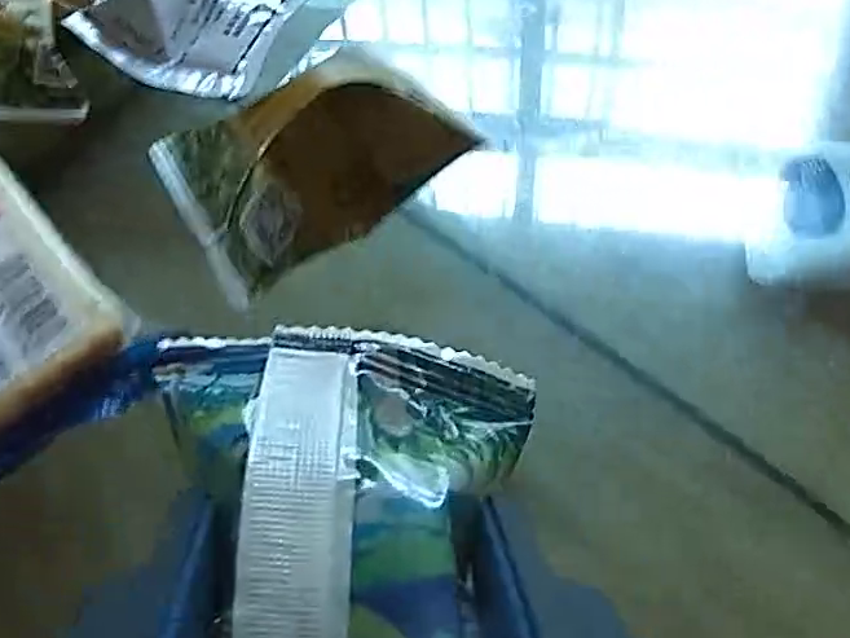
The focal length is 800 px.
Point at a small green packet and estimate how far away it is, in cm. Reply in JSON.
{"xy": [311, 165], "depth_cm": 15.9}
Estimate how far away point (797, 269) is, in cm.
17.5
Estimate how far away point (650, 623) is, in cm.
14.0
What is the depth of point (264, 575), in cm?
9.8
